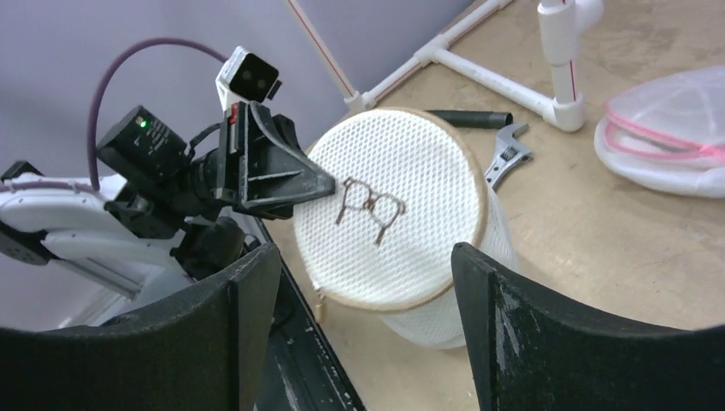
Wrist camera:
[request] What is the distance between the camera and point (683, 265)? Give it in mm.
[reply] About 333 millimeters from the camera.
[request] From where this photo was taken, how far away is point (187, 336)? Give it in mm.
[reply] About 74 millimeters from the camera.
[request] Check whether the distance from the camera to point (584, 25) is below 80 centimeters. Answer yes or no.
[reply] Yes.
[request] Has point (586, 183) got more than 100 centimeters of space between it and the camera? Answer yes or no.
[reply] No.
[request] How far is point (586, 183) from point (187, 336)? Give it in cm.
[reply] Straight line: 45.9 centimeters.
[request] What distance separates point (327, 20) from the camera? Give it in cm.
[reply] The camera is 73.3 centimeters from point (327, 20).
